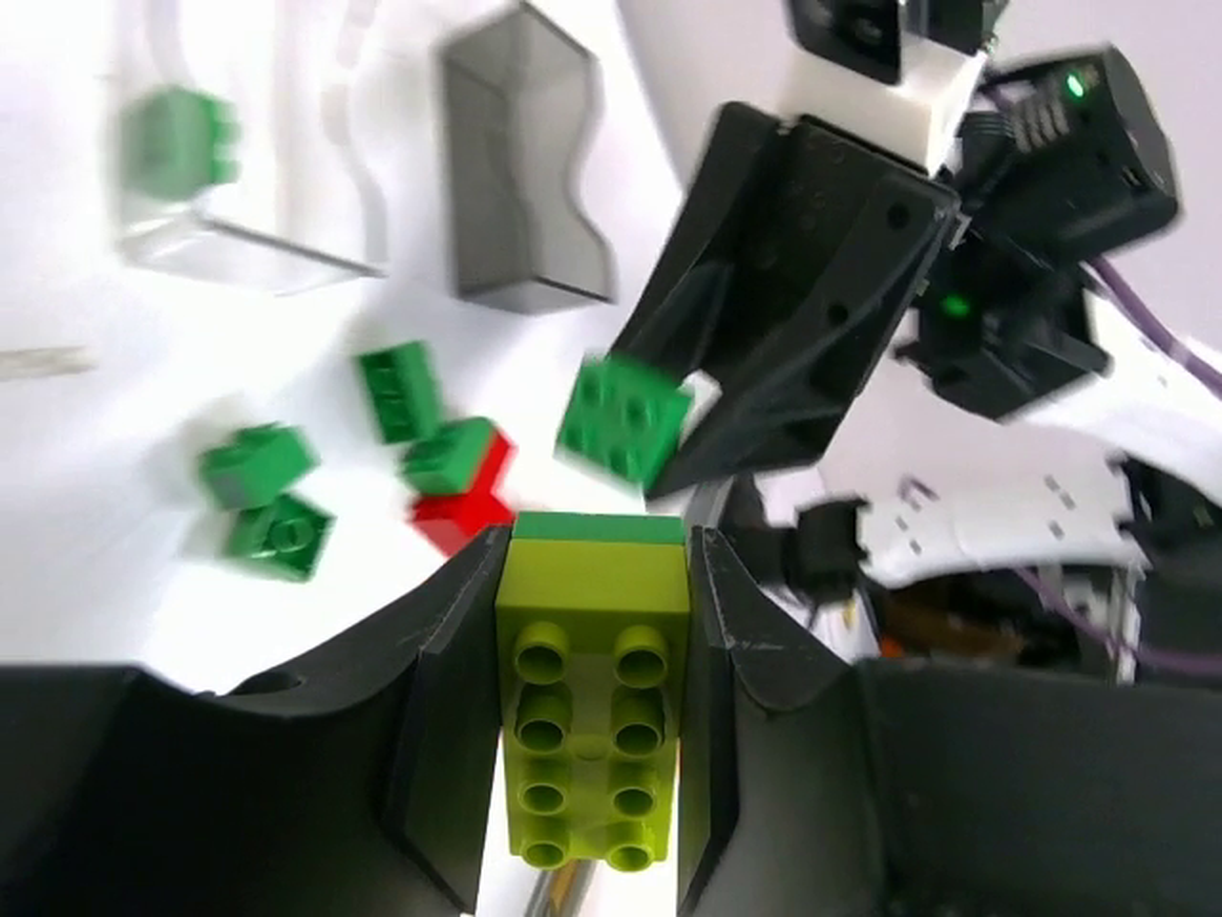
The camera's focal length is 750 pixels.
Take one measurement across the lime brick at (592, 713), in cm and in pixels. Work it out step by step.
Real span ≈ 6.9 cm
Endpoints: (592, 514), (592, 860)
Span in the image = 860 − 514 = 346 px
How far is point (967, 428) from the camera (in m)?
0.881
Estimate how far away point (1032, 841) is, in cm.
3.0
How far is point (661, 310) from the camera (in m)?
0.245
